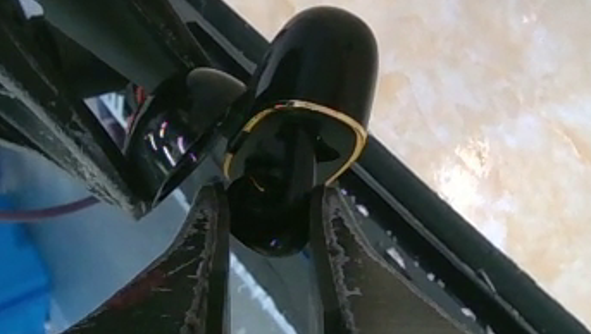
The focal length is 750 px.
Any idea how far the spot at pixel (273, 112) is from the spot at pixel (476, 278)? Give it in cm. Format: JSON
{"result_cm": 22.9}
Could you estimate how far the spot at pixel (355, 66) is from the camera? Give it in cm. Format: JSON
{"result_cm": 14.6}
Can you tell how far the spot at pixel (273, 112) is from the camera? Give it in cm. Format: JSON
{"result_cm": 13.7}
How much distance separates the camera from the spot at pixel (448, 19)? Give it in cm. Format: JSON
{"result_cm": 30.1}
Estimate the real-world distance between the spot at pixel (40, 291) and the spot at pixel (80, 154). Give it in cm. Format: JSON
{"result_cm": 74.3}
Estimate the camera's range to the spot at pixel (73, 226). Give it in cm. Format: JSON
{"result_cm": 73.8}
